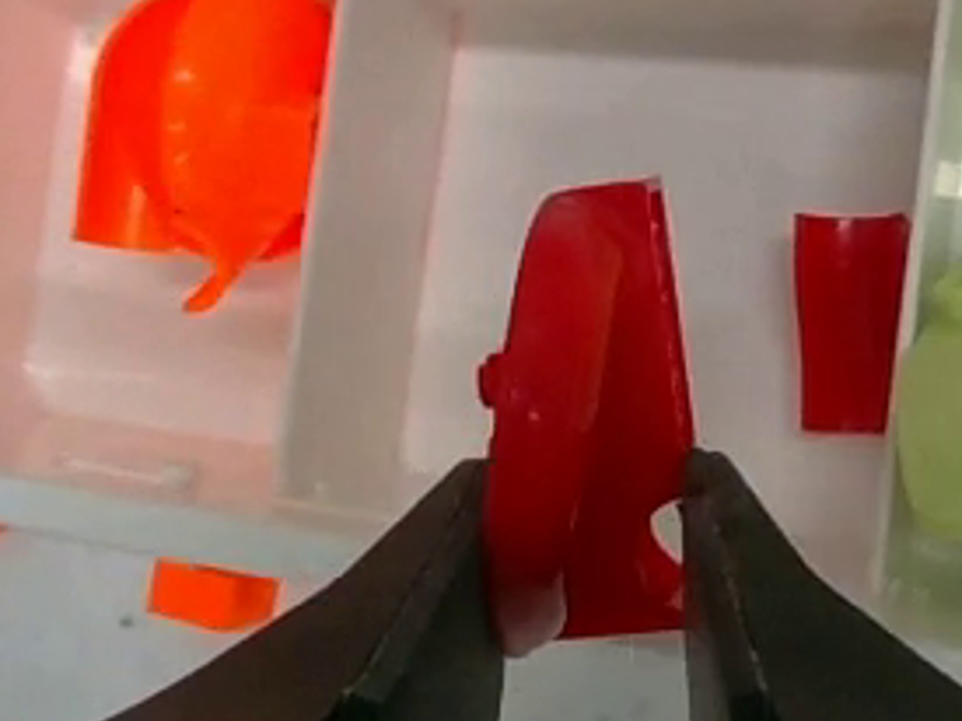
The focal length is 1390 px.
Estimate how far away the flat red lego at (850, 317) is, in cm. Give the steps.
Physical size ≈ 3.2 cm
Endpoints: (850, 218), (850, 432)
Size in the image = 432 - 218 = 214 px
Distance = focal length · physical size / size in the image = 1390 · 3.2 / 214 = 20.8 cm
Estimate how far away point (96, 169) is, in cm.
21.9
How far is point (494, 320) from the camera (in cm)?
23.1
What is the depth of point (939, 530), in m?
0.16
